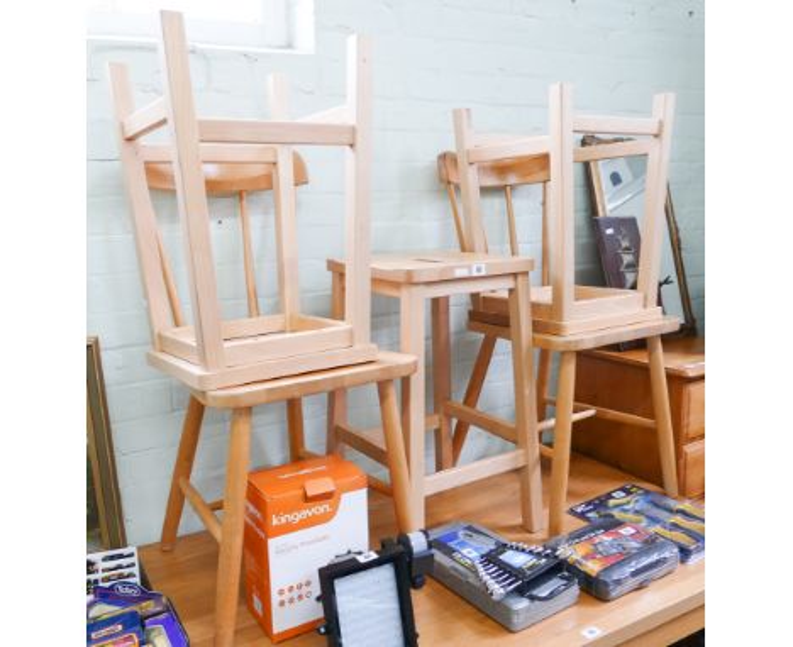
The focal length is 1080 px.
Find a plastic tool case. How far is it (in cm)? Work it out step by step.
Pixel: (475, 590)
Edges: (431, 542), (566, 607)
Size in the image = √((566 − 431)² + (607 − 542)²) = 150 px
True size ≈ 27.5 cm
Distance = focal length × true size / size in the image = 1080 × 27.5 / 150 = 198.0 cm
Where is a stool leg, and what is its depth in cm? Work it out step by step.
Pixel: (527, 403)
Edges: (517, 275), (534, 529)
Size in the image = √((534 − 517)² + (529 − 275)²) = 255 px
True size ≈ 50.6 cm
Distance = focal length × true size / size in the image = 1080 × 50.6 / 255 = 214.3 cm
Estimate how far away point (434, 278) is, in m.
2.00
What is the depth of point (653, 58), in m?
2.87
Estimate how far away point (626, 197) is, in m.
2.77
